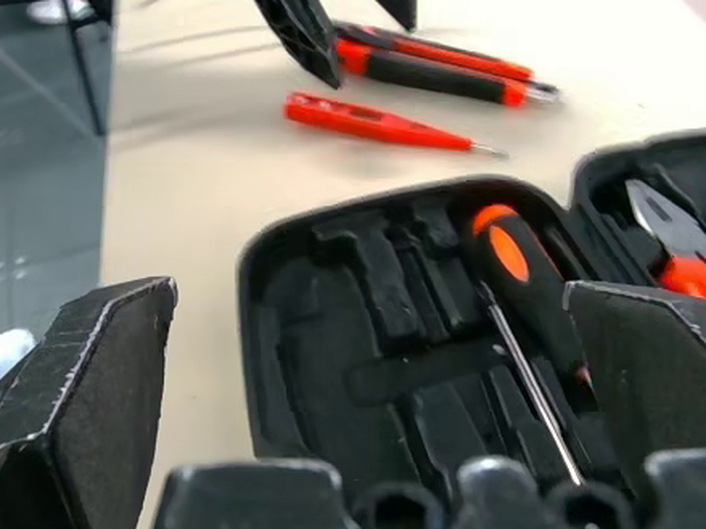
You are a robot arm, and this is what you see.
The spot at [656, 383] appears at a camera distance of 3 in.
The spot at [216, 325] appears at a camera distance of 11 in.
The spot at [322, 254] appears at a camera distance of 11 in.
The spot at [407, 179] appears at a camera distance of 13 in.
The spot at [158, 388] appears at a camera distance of 4 in.
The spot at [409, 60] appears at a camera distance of 15 in.
